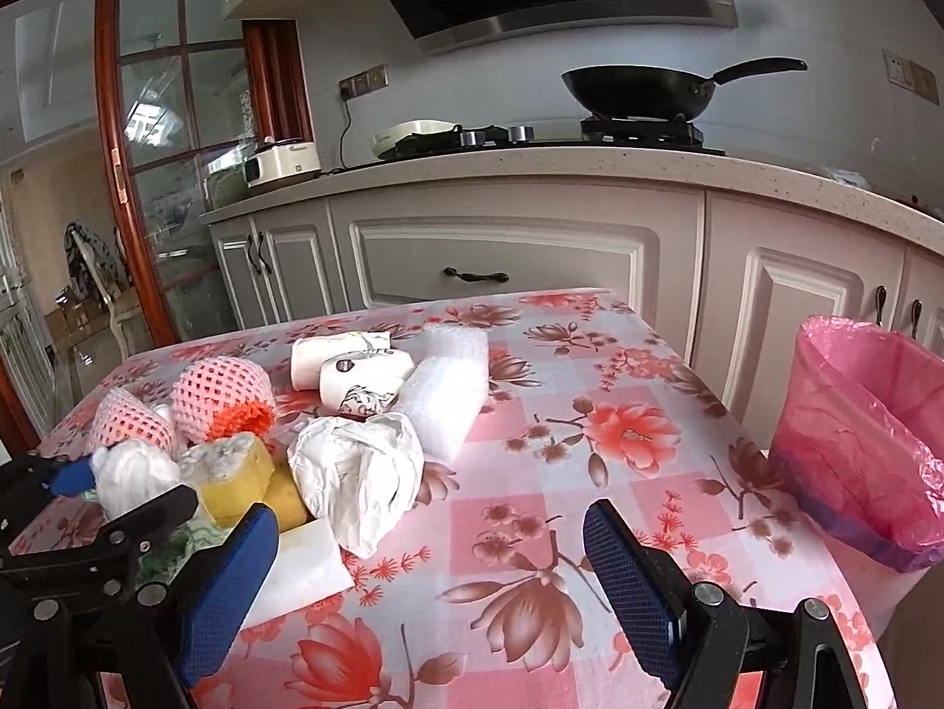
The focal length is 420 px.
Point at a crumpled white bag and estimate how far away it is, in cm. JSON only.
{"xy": [360, 471], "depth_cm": 21.4}
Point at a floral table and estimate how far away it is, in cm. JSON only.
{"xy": [497, 628], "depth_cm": 17.7}
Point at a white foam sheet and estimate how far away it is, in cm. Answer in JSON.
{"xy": [449, 383], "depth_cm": 30.6}
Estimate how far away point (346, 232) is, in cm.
84.0
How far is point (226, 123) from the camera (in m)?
1.338
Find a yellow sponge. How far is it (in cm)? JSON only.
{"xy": [239, 479], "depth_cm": 20.9}
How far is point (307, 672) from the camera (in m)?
0.166
